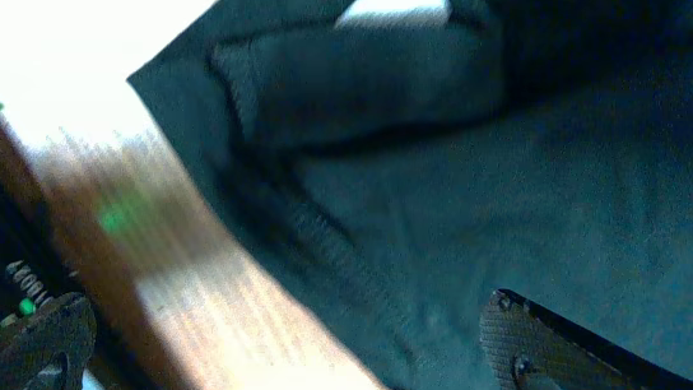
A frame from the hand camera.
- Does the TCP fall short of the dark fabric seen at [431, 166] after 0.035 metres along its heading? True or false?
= true
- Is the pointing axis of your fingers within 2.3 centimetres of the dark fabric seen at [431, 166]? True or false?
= false
